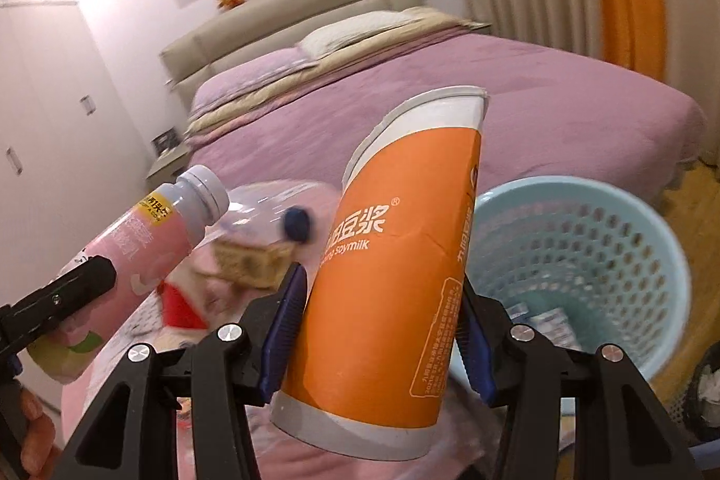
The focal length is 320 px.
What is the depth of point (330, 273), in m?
0.10
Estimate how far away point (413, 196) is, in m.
0.10
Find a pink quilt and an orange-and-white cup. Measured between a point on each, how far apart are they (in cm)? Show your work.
Pink quilt: pixel (562, 112), depth ≈ 76.1 cm
Orange-and-white cup: pixel (367, 369), depth ≈ 7.8 cm
Difference across the image ≈ 57.1 cm
Depth difference = 76.1 - 7.8 = 68.3 cm
Distance = √(difference across the image² + depth difference²) = √(57.1² + 68.3²) = 89.0 cm
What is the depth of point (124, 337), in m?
0.31
